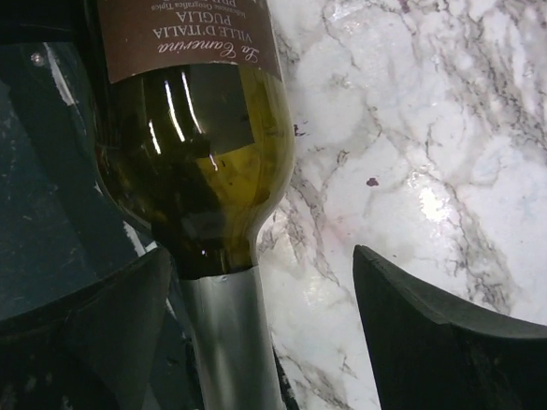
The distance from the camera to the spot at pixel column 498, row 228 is three hundred millimetres.
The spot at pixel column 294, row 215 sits three hundred twenty-eight millimetres from the camera.
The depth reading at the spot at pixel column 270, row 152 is one hundred twenty millimetres.
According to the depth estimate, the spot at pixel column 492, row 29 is two hundred seventy-two millimetres from the camera.
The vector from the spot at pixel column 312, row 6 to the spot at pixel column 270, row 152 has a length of two hundred twenty-four millimetres.
